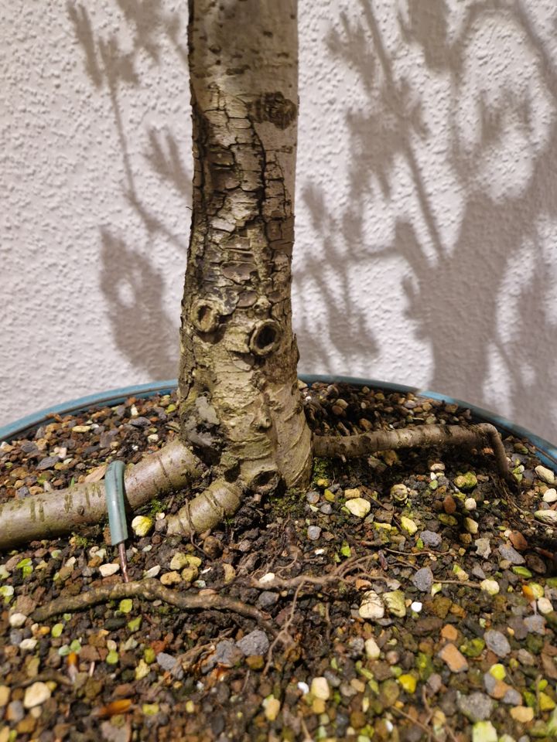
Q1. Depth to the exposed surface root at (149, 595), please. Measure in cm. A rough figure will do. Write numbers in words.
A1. Twenty-two centimetres.

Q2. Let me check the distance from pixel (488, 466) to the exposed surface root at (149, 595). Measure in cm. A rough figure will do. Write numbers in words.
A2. Fifteen centimetres.

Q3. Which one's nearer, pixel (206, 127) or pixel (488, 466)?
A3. Pixel (206, 127).

